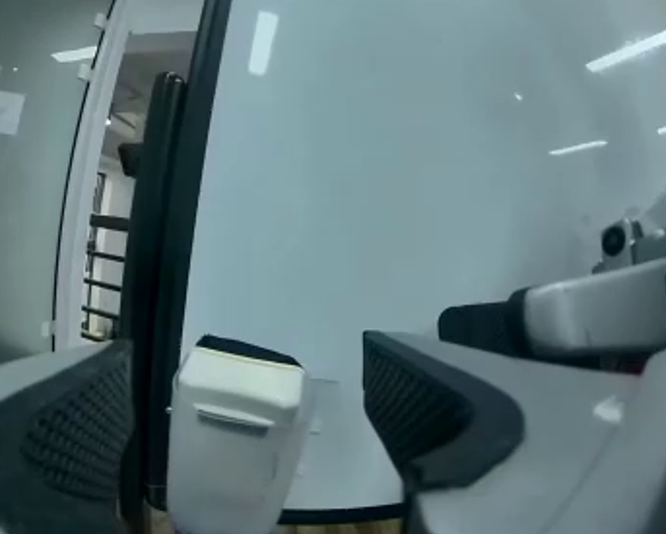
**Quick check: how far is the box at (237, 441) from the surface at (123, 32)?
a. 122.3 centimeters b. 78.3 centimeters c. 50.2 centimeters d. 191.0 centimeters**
d

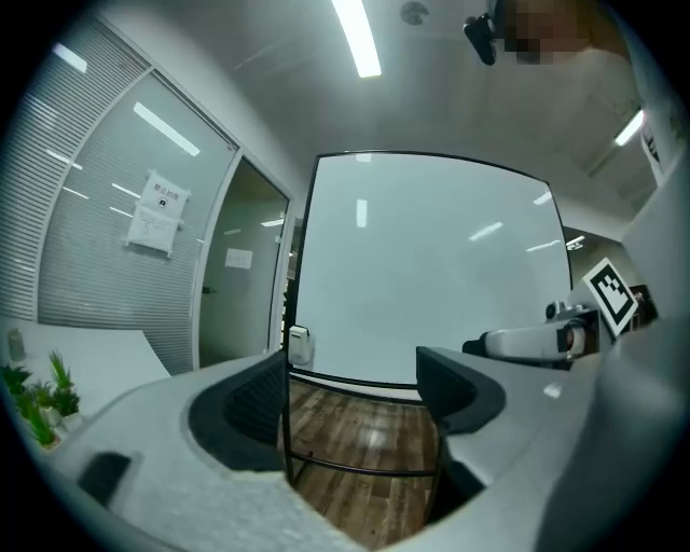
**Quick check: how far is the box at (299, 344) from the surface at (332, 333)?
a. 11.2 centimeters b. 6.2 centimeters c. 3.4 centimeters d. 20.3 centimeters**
a

